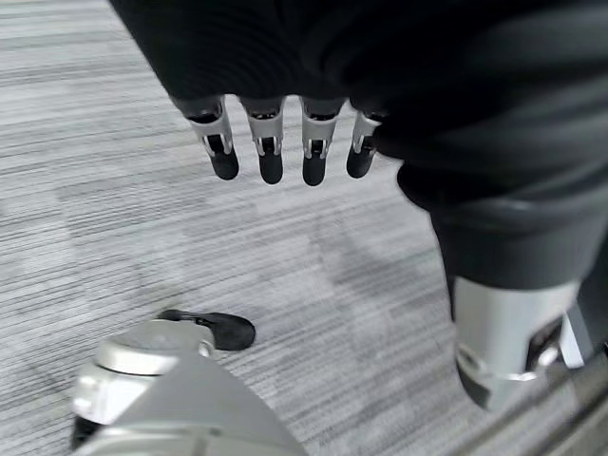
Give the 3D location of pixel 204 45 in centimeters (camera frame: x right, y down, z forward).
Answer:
(-2.3, -4.3, 6.4)

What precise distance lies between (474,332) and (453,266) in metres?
0.022

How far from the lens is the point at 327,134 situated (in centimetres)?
13.5

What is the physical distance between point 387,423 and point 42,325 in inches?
28.08

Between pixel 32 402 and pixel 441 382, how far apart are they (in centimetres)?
83.5

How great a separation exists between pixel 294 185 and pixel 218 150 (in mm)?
542

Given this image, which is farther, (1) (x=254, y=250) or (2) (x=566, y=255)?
(1) (x=254, y=250)

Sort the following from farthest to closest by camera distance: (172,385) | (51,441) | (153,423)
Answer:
(51,441) → (172,385) → (153,423)

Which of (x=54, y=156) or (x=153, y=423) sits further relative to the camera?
(x=54, y=156)

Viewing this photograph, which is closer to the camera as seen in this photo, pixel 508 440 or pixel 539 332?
pixel 539 332

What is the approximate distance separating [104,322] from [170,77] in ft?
1.975

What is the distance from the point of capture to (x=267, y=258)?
0.649 m

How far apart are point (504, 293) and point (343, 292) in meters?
0.643

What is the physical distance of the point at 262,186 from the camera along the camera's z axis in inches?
26.30

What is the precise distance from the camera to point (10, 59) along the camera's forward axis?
553 mm

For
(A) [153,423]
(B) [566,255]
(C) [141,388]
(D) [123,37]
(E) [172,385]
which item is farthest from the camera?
(D) [123,37]

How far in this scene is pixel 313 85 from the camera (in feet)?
0.252

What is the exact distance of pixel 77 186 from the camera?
1.836 feet

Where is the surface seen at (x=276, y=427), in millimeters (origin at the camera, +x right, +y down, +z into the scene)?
(-19, 102, 168)

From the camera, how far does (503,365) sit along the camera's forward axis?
0.255 ft

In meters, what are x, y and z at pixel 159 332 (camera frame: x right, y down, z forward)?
(-0.136, 0.078, 0.269)

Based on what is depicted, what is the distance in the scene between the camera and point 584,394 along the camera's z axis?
0.896m

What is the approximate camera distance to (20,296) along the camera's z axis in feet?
1.665
